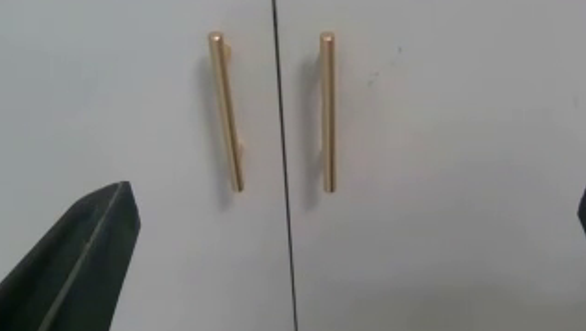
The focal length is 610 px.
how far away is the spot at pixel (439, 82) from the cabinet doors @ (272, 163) 14.5cm.
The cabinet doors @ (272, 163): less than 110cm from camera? Yep.
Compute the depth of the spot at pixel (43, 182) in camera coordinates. 50.5cm.
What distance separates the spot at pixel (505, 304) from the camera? 60.6cm.
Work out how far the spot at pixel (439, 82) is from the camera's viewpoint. 43.5cm.
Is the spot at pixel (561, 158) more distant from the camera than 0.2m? Yep.
